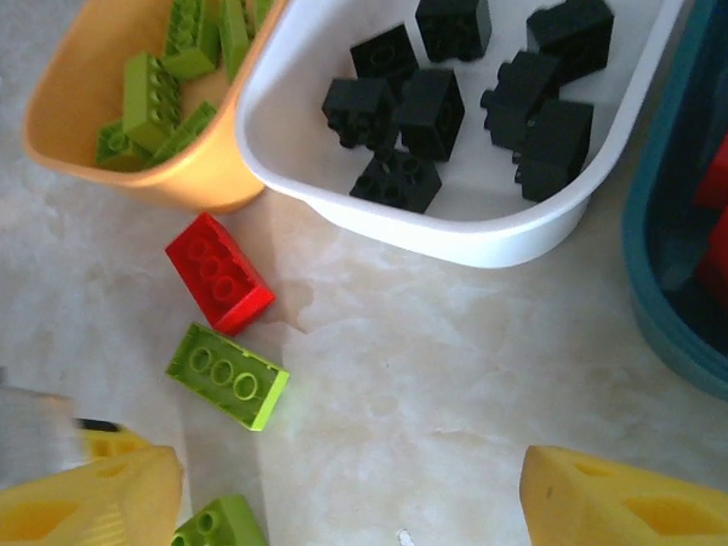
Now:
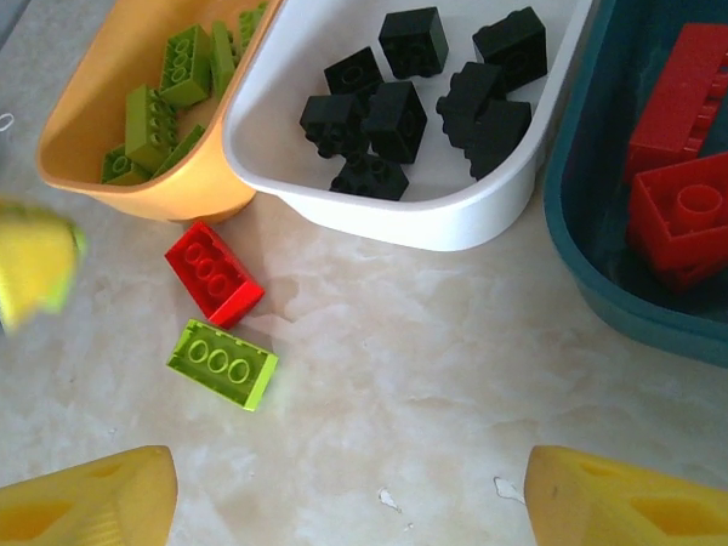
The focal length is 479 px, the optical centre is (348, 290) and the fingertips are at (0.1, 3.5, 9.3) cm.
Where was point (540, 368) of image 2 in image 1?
[585, 409]
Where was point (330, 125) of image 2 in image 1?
[356, 114]
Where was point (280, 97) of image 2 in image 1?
[300, 78]
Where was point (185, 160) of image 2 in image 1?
[190, 148]
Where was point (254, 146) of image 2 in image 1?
[269, 133]
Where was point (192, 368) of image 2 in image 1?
[193, 378]
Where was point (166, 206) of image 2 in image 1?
[168, 194]
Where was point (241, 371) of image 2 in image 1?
[248, 386]
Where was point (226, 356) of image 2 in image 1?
[231, 368]
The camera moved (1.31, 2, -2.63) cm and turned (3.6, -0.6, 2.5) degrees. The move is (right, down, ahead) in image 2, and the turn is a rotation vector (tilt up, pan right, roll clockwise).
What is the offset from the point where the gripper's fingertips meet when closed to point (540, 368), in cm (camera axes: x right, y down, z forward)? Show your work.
Same point in image 1: (585, 409)
Lens distortion: small
Without the rotation = (585, 409) rotated by (-3.6, 0.6, -2.5) degrees = (601, 431)
Shift in y = 431 − 368 = 63 px
Pixels from centre = 431 − 290 = 141 px
Depth = (focal length × move down − pixels from centre × move ahead) / shift = (479 × 2 − 141 × (-2.63)) / 63 = (958 − (-370.83)) / 63 = 1328.83 / 63 = 21.1 cm
Right of the camera = (x − centre x) × depth / focal length = (540 − 348) × 21.1 / 479 = 8.5 cm
Down from the camera = (y − centre y) × depth / focal length = (368 − 290) × 21.1 / 479 = 3.4 cm
From the fingertips = (right, down, depth) − fingertips = (8.5, 3.4, 21.1) − (0.1, 3.5, 9.3) = (8.4, -0.1, 11.8) cm
If I closed now, would that point be between the fingertips? no
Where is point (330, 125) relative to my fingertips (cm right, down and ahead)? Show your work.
Same point in image 1: (356, 114)
Lens distortion: small
Without the rotation = (356, 114) rotated by (-3.6, 0.6, -2.5) degrees = (354, 147)
Shift in x = 354 − 330 = 24 px
Pixels from centre = 354 − 348 = 6 px
Depth = (focal length × move right − pixels from centre × move ahead) / shift = (479 × 1.31 − 6 × (-2.63)) / 24 = (627.49 − (-15.78)) / 24 = 643.27 / 24 = 26.8 cm
Right of the camera = (x − centre x) × depth / focal length = (330 − 348) × 26.8 / 479 = -1.0 cm
Down from the camera = (y − centre y) × depth / focal length = (125 − 290) × 26.8 / 479 = -9.2 cm
From the fingertips = (right, down, depth) − fingertips = (-1.0, -9.2, 26.8) − (0.1, 3.5, 9.3) = (-1.1, -12.7, 17.5) cm
If I closed now, would that point be between the fingertips? no
